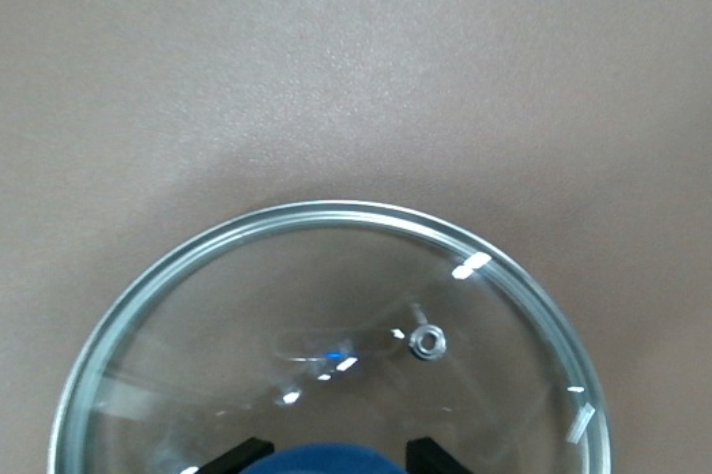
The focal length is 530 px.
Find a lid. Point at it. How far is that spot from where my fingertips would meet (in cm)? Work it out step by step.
Where the fingertips would meet: at (342, 446), depth: about 16.4 cm
Lid: at (364, 323), depth: about 17.2 cm
Forward = object depth - fingertip depth = 17.2 - 16.4 = 0.8 cm
Right of the fingertips: about 0.7 cm
Down from the fingertips: about -3.7 cm
Distance = sqrt(forward^2 + right^2 + down^2) = sqrt(0.8^2 + 0.7^2 + (-3.7)^2) = 3.8 cm
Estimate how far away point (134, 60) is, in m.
0.156
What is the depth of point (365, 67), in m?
0.163
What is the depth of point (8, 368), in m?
0.165
